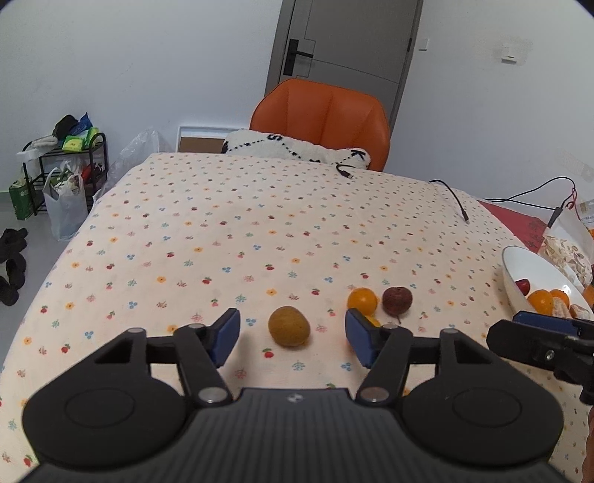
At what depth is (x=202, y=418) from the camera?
5.0 centimetres

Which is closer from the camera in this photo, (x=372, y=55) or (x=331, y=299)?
(x=331, y=299)

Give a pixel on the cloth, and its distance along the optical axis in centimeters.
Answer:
(260, 223), 29.6 centimeters

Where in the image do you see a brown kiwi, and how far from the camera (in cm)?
(289, 326), 16.7 cm

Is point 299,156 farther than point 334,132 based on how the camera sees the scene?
No

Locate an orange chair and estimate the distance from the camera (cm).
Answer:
(323, 112), 88.7 cm

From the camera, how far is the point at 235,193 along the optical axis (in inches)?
13.49

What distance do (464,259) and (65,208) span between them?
5.517 feet

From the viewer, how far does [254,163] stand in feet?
1.467

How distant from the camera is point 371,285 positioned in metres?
0.243

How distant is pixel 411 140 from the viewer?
1496mm

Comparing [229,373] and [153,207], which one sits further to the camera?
[153,207]

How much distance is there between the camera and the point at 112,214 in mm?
257

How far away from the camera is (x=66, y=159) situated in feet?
3.801

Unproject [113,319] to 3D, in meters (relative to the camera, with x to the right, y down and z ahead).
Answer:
(-0.128, 0.050, 0.159)

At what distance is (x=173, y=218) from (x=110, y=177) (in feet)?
4.721

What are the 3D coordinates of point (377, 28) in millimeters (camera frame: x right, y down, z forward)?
(511, -1361, 1256)

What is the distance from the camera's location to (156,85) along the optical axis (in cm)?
125.6

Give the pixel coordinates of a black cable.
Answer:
(464, 214)

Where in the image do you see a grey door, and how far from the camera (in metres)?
[353,41], 1.300 metres

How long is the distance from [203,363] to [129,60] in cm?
179.8

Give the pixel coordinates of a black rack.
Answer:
(63, 164)

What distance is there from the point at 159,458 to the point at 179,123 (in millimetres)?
1733
